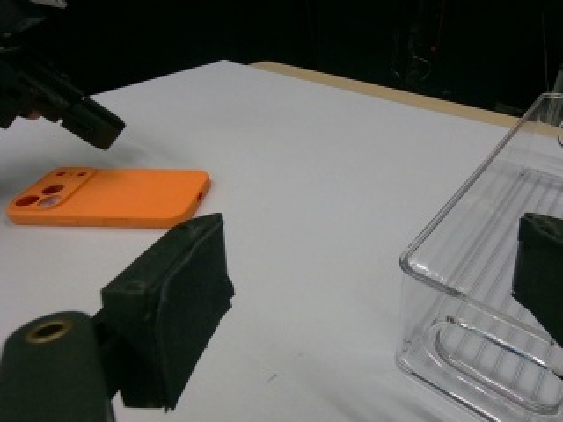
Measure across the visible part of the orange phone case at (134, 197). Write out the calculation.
True size: about 15.2 cm
Endpoints: (18, 195), (199, 199)
Apparent size = sqrt((199 - 18)^2 + (199 - 195)^2) = 181 px
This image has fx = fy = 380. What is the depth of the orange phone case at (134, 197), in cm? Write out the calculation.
Depth = focal length * true size / apparent size = 380 * 15.2 / 181 = 31.9 cm
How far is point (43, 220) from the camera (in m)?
0.301
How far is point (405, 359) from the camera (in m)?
0.201
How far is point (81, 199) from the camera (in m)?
0.316
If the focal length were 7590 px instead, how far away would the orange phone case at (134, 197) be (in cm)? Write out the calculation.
Depth = focal length * true size / apparent size = 7590 * 15.2 / 181 = 637.4 cm
